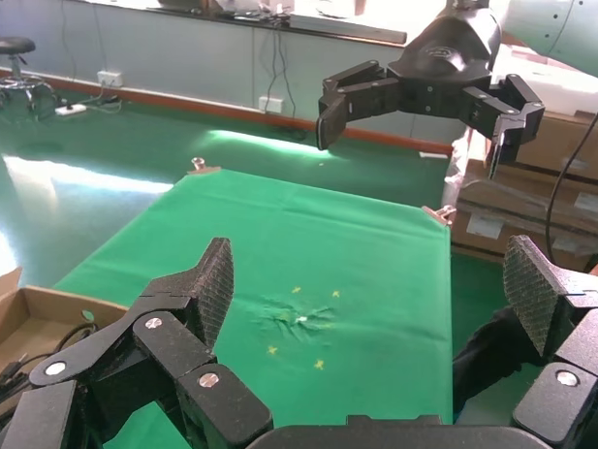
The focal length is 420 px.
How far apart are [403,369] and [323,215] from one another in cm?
39.4

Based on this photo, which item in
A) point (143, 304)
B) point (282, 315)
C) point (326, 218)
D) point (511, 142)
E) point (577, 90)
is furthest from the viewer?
point (577, 90)

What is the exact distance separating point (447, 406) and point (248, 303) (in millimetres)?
317

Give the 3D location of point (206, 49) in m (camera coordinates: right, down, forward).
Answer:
(-0.674, -1.300, 3.229)

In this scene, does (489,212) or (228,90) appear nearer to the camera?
(489,212)

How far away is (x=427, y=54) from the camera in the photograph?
31.2 cm

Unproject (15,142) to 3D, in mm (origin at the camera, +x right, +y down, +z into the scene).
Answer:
(-1815, -532, 2917)

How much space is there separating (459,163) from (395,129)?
1252mm

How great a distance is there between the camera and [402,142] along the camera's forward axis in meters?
3.213

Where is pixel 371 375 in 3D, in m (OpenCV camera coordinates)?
(0.095, 0.197, 0.539)

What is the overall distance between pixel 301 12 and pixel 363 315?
9.344 feet

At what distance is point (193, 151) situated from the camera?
2892mm

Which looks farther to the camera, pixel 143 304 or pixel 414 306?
pixel 414 306

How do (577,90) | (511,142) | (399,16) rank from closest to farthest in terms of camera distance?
(511,142) → (577,90) → (399,16)

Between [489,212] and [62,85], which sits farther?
[62,85]

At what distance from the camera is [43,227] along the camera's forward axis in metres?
2.117

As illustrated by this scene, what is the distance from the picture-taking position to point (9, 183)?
245.9cm

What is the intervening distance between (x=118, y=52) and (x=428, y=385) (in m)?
3.667

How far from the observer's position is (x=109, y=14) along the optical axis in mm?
3318

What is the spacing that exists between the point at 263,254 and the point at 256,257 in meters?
0.014

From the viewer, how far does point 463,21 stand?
314 millimetres

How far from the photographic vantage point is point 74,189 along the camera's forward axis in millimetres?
2426

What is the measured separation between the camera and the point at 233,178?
99.1 cm
